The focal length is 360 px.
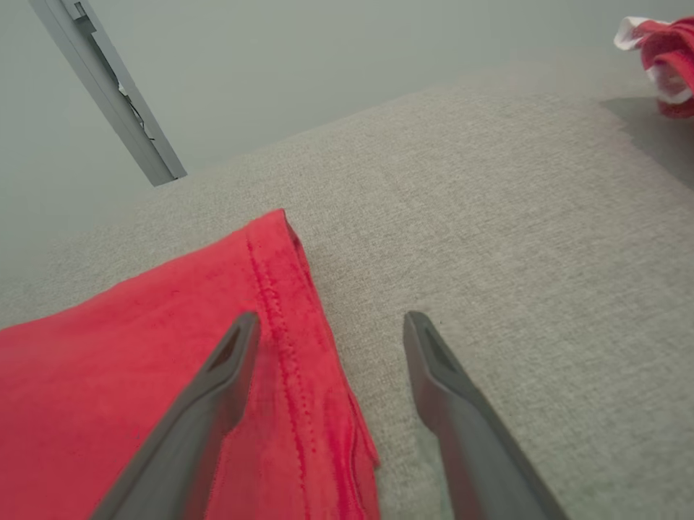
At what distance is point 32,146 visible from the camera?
51.7 centimetres

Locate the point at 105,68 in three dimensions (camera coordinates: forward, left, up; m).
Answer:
(0.498, 0.343, 0.273)

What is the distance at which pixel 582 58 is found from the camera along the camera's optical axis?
0.29 metres

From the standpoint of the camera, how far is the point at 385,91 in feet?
2.00

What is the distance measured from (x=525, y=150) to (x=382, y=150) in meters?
0.08

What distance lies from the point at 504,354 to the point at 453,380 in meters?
0.04

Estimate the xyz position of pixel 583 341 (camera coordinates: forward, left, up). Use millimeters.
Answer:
(110, -71, -25)

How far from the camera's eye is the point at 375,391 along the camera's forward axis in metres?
0.11

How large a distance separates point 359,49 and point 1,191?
61.0 centimetres

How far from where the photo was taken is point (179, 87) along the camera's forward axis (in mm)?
531

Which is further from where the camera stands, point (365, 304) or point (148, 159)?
point (148, 159)

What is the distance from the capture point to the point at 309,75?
0.57 metres

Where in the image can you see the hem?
[284,318]

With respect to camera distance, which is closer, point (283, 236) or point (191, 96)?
point (283, 236)

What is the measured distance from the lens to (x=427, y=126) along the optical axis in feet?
0.82

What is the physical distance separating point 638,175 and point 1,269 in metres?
0.39

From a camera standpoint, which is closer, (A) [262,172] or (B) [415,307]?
(B) [415,307]

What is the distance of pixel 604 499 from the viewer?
0.08 metres
